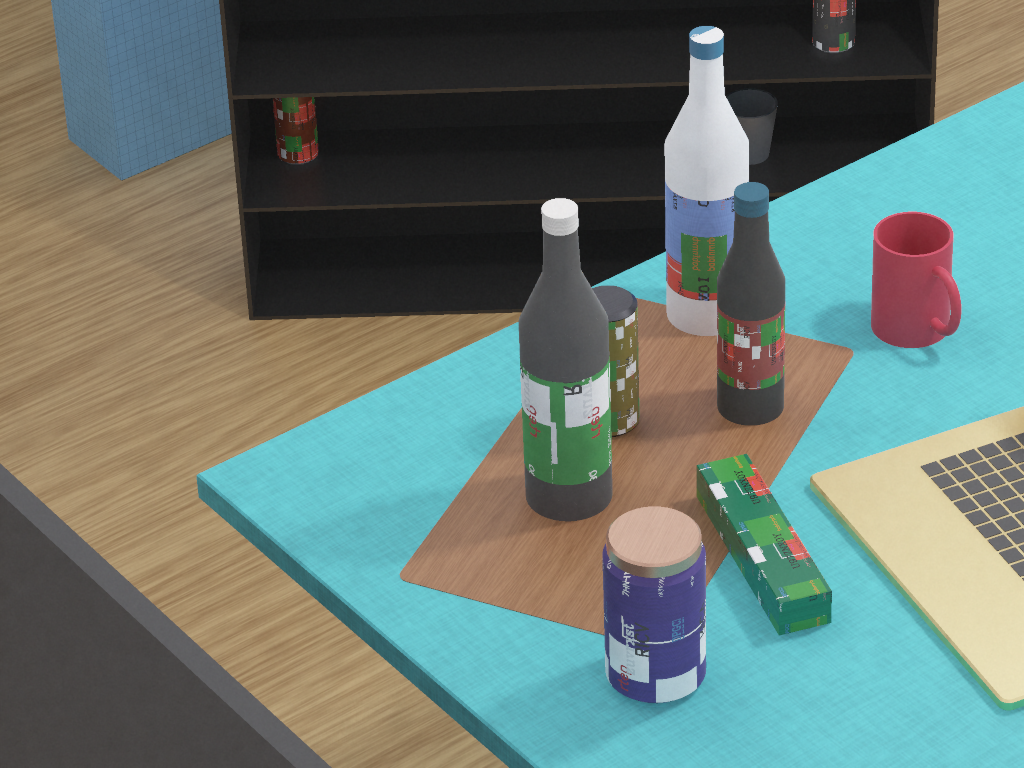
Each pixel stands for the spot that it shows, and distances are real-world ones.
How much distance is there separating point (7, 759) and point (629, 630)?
56.9 cm

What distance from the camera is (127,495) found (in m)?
4.49

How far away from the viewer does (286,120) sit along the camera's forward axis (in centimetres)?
470.3

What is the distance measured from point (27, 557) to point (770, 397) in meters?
0.72

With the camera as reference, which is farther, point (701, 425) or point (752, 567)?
point (701, 425)

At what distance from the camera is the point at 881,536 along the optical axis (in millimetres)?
3165

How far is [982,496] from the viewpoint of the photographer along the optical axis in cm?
320.2

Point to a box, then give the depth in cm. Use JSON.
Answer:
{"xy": [764, 544], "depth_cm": 312.3}

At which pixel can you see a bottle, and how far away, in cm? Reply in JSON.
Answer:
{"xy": [751, 316], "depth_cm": 324.2}

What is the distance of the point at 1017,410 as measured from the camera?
3.30 m

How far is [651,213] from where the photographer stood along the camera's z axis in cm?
488.6

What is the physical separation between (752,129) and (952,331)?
1341mm

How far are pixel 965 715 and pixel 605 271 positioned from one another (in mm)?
1888

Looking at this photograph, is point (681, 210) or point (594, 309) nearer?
point (594, 309)

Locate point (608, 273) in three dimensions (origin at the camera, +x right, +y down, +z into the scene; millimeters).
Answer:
(125, -143, 4821)

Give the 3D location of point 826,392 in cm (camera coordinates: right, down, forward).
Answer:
(28.3, 0.8, 334.9)

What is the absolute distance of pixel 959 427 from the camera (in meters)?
3.28

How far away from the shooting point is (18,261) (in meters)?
4.90
